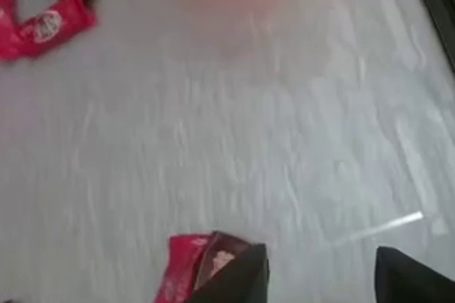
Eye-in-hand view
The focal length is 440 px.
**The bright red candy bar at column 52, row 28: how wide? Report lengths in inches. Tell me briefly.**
I'd say 1.2in.

